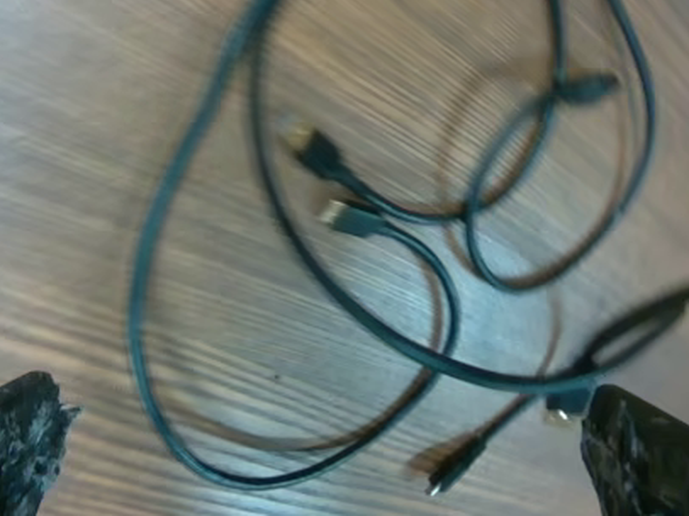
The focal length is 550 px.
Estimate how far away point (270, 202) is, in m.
0.234
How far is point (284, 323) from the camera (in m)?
0.250
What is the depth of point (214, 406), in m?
0.245
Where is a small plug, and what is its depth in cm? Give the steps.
Pixel: (350, 218)
Endpoints: (322, 211), (385, 226)
Size in the image = sqrt((385 - 322)^2 + (226 - 211)^2) = 65 px
Actual size ≈ 2.9 cm
Depth = focal length * actual size / size in the image = 550 * 2.9 / 65 = 24.5 cm
